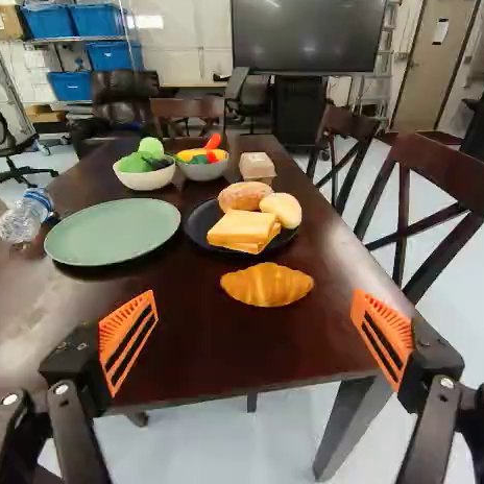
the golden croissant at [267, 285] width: 6.3 centimetres
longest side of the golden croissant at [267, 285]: 14.1 centimetres
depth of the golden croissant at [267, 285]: 36.0 centimetres
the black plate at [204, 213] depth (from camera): 59.0 centimetres
